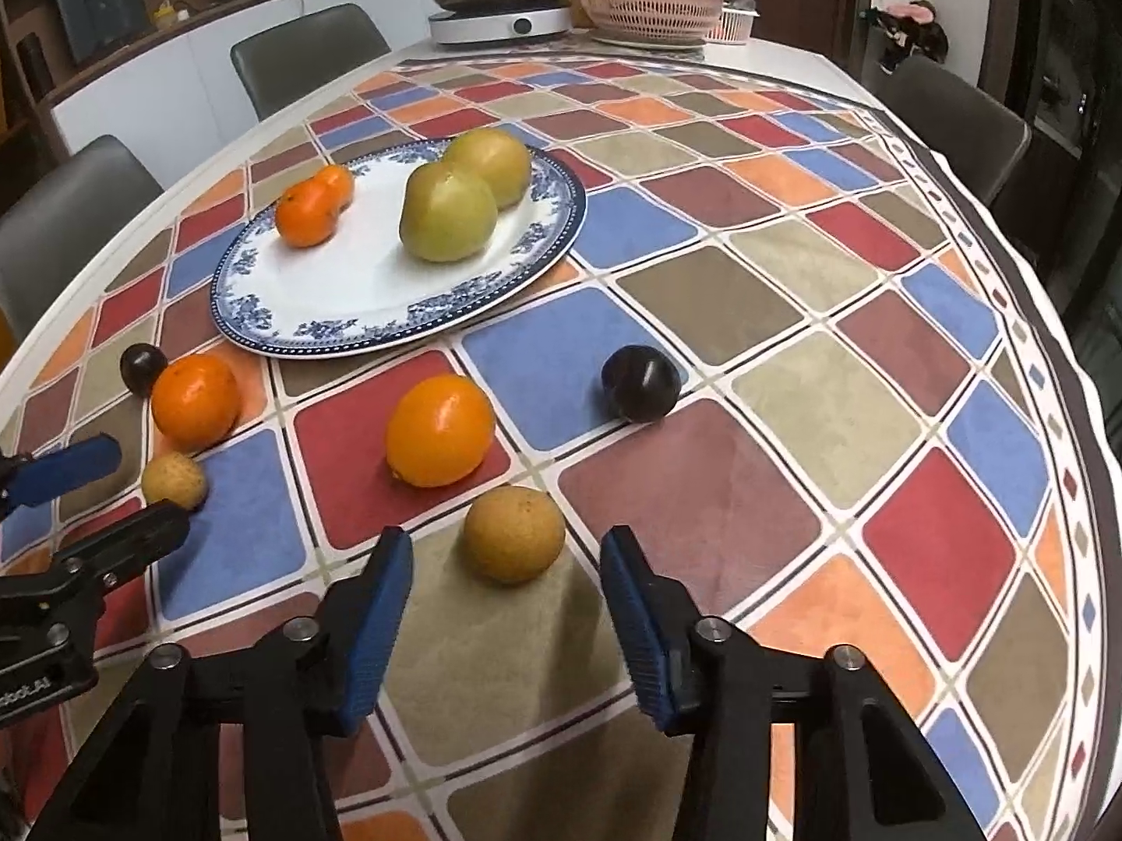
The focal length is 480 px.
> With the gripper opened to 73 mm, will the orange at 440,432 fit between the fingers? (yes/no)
yes
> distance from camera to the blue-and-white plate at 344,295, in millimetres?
221 mm
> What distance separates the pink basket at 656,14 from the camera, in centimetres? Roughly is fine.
47 cm
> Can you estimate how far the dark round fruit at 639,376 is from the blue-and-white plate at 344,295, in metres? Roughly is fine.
0.15 m
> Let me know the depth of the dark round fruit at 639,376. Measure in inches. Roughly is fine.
6 in
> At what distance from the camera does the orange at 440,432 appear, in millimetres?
140 mm
